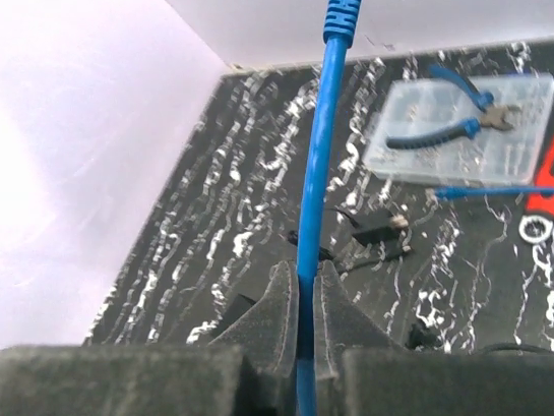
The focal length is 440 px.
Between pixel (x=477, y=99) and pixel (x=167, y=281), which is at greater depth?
pixel (x=167, y=281)
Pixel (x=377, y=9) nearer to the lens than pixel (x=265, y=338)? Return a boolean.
false
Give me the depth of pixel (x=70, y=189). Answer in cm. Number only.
77.4
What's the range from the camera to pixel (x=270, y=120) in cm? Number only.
78.2
